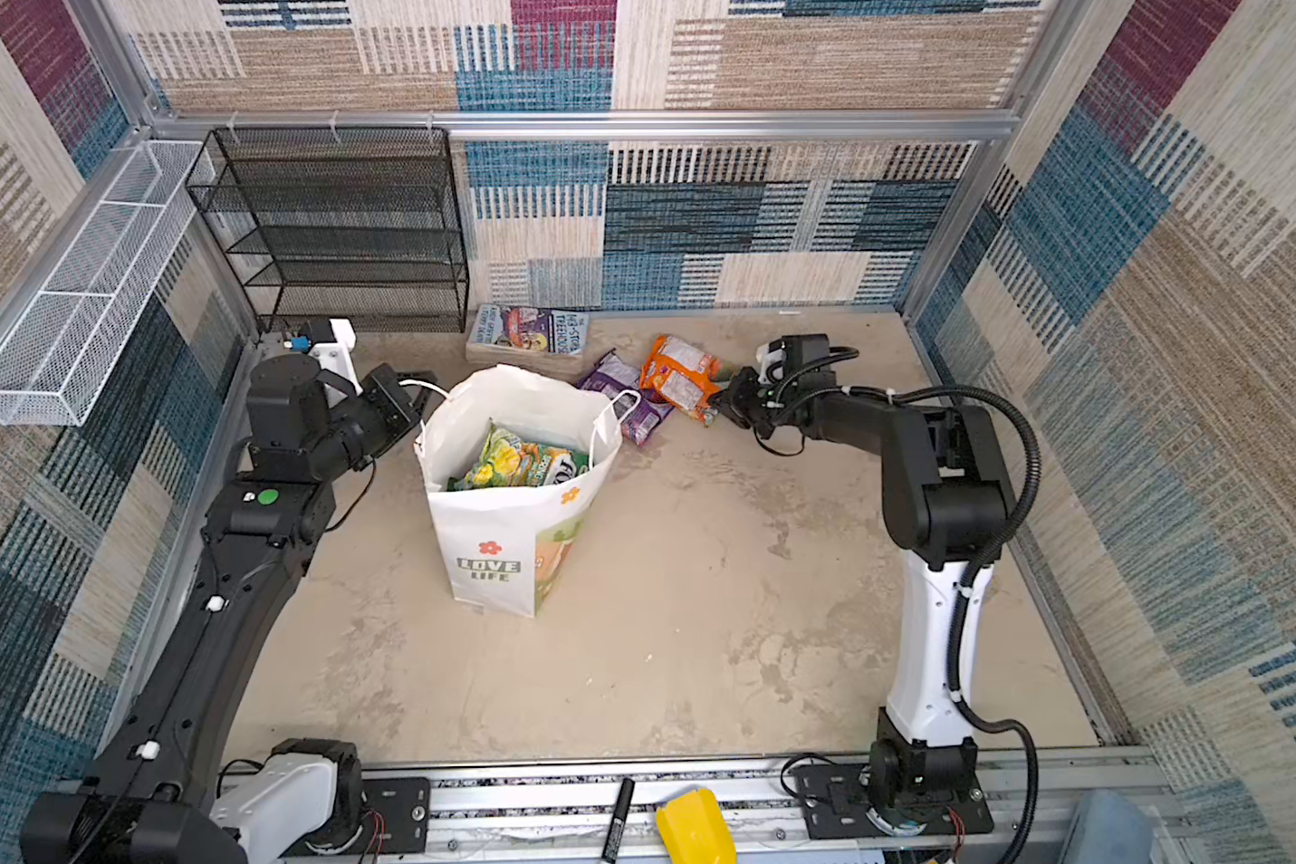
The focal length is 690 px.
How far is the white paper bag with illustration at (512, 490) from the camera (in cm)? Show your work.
Real size ≈ 29.0 cm
Edges: (483, 603), (541, 377)
Size in pixels = √((541 - 483)² + (603 - 377)²) = 233 px
Depth = focal length · real size / size in pixels = 690 · 29.0 / 233 = 85.9 cm
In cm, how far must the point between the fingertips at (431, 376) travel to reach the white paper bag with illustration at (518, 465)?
16.6
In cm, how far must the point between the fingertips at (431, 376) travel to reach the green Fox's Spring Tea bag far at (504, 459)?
15.0
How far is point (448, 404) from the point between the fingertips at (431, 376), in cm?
4.4
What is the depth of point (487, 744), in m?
0.792
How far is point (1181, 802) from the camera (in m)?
0.757
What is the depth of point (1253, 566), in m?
0.663
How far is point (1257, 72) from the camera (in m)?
0.648
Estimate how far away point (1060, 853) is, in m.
0.717
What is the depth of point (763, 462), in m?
1.042
